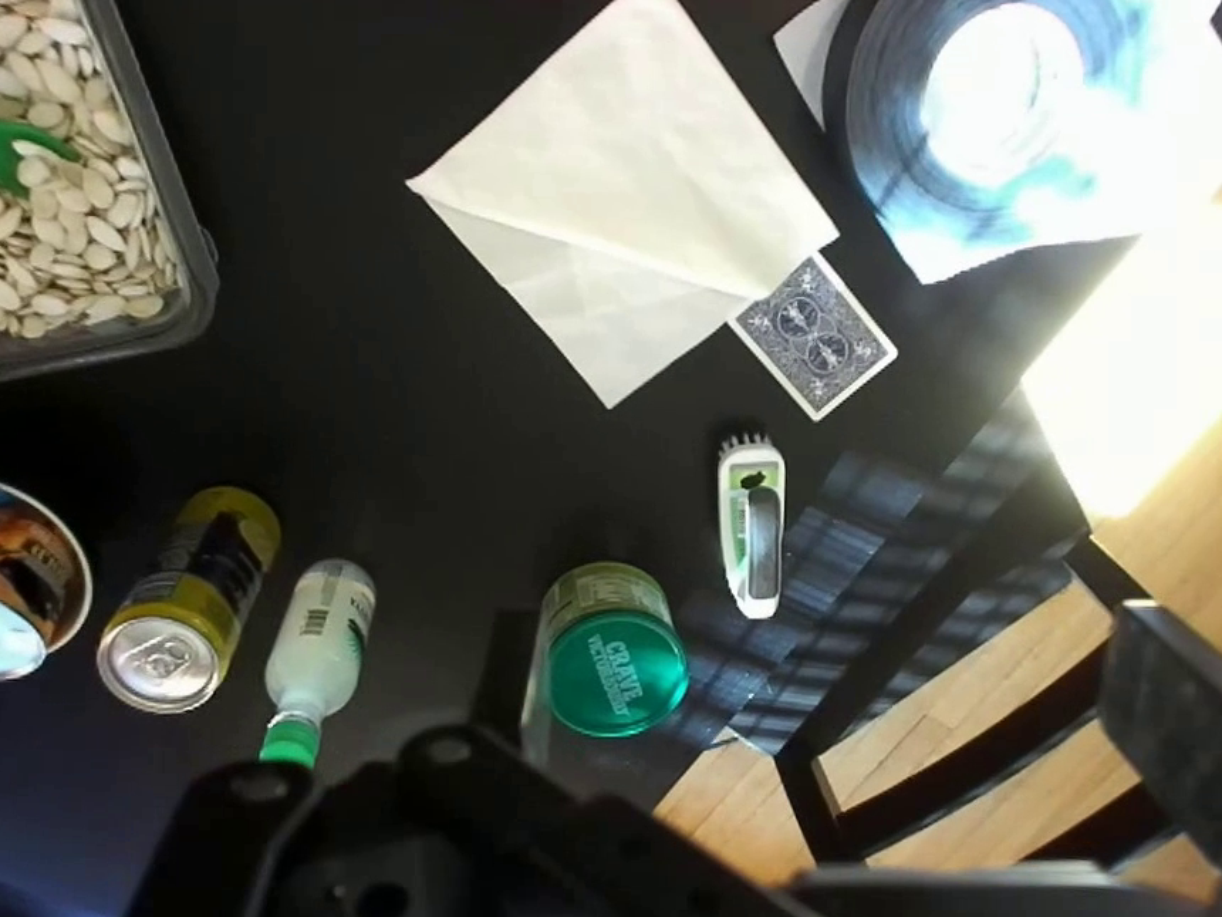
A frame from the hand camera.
Q: farther from camera: the green-lidded can at (614, 658) or the yellow can at (172, 630)?
A: green-lidded can
Q: How wide should I open the fingers to get around the yellow can at (172, 630) (cm)? Just the number.
A: 5
